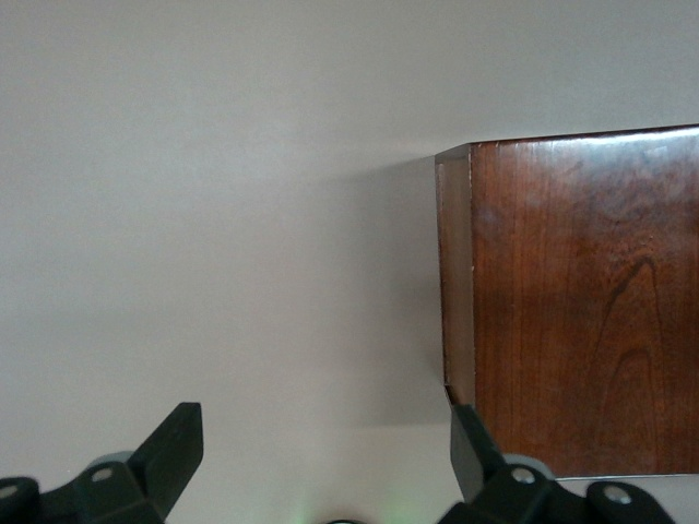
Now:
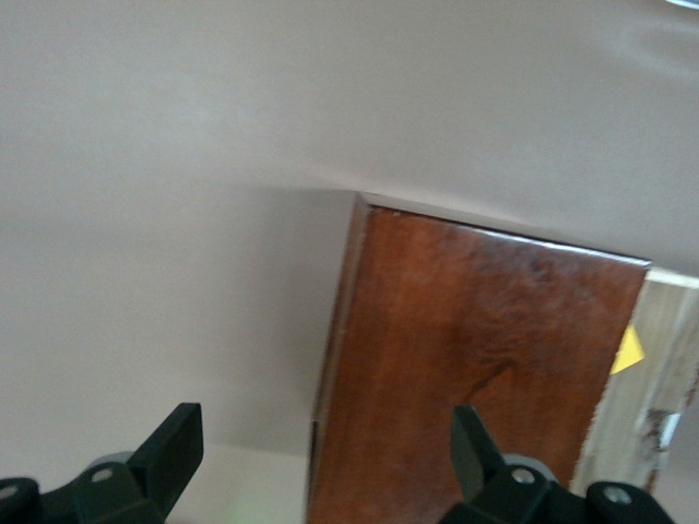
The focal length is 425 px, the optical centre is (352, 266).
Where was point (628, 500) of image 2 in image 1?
on the gripper
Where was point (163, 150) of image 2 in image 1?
[252, 167]
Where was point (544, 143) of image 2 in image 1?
[609, 54]
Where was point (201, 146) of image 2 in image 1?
[284, 154]
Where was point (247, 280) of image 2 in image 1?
[352, 265]
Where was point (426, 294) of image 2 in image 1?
[543, 212]
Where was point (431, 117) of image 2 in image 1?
[489, 64]
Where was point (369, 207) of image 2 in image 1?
[468, 146]
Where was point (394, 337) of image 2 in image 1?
[523, 262]
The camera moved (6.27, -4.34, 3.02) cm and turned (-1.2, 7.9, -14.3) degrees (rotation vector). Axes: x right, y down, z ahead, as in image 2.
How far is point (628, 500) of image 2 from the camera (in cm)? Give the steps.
Same point in image 1: it moves with the camera, so can't triangulate
Estimated depth ≈ 9.4 cm
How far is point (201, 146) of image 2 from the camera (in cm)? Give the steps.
Same point in image 1: (284, 154)
Lens distortion: small
Corrected for the turn = (284, 154) rotated by (1.2, -7.9, 14.3) degrees = (255, 120)
Parallax in x = 255 - 201 = 54 px
Pixels from centre = 255 - 352 = -97 px
Depth = (focal length · move right - pixels from centre · move ahead) / parallax = (425 · 6.27 - (-97) · 3.02) / 54 = (2664.75 - (-292.94)) / 54 = 2957.69 / 54 = 54.8 cm
